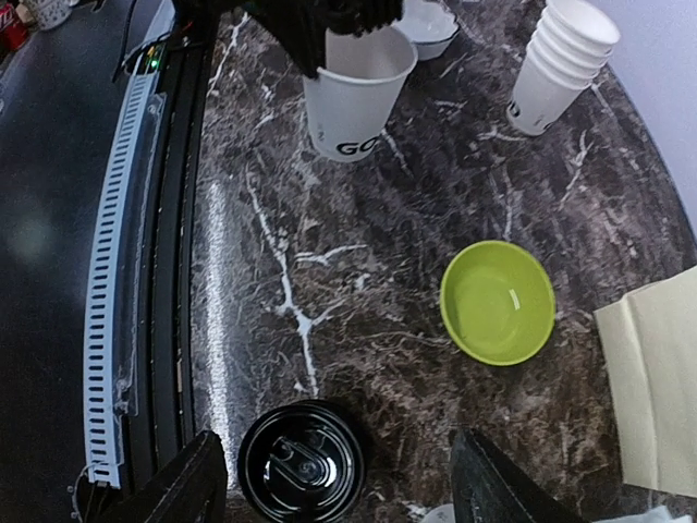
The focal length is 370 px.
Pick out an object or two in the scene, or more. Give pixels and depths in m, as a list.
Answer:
- lidless white paper cup (358, 98): 0.241 m

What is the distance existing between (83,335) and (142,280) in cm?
9.2

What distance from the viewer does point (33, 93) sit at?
17.97 inches

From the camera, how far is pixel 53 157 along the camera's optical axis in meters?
0.41

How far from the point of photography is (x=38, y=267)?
351 mm

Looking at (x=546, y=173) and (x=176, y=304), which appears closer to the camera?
(x=176, y=304)

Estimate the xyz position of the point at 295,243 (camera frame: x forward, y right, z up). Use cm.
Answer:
(37.2, -4.3, 1.9)

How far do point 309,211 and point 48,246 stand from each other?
327 mm

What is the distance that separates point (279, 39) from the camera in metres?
0.21

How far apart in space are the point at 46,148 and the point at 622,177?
0.84 meters

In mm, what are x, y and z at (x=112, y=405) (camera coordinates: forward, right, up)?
(305, -224, -142)

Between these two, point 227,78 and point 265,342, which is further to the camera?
point 227,78

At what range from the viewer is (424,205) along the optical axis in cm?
39.1

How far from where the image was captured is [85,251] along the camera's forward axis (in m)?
0.36

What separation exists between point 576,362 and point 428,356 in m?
0.17

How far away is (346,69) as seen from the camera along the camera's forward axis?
0.29 m

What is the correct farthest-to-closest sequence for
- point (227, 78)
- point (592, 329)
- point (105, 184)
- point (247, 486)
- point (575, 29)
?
point (227, 78) → point (105, 184) → point (592, 329) → point (575, 29) → point (247, 486)

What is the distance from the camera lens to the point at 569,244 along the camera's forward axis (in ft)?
1.25
